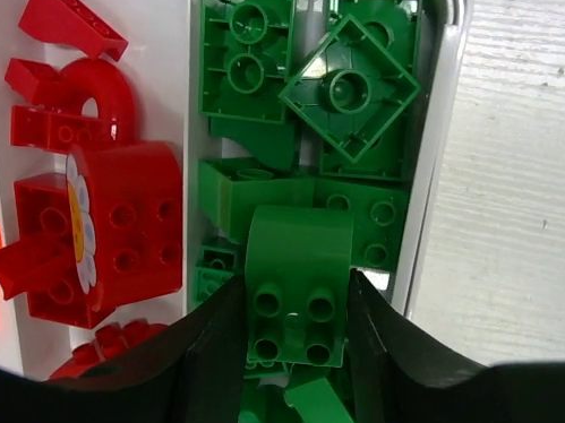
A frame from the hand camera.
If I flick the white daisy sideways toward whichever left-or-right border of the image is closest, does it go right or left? Left.
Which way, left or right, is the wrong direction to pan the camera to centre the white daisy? Right.
